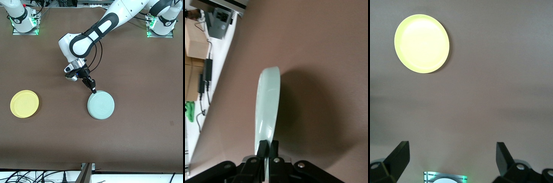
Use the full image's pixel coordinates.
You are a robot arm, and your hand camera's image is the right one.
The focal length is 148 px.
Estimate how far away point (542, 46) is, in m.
0.47
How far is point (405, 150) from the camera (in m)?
0.14
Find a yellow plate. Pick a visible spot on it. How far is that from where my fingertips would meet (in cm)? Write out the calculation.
Where the fingertips would meet: pixel (454, 145), depth: about 16.4 cm
Yellow plate: pixel (422, 43), depth: about 49.4 cm
Forward = object depth - fingertip depth = 49.4 - 16.4 = 33.0 cm
Right of the fingertips: about -13.0 cm
Down from the fingertips: about -22.2 cm
Total distance = sqrt(forward^2 + right^2 + down^2) = sqrt(33.0^2 + (-13.0)^2 + (-22.2)^2) = 41.8 cm
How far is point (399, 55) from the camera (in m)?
0.50
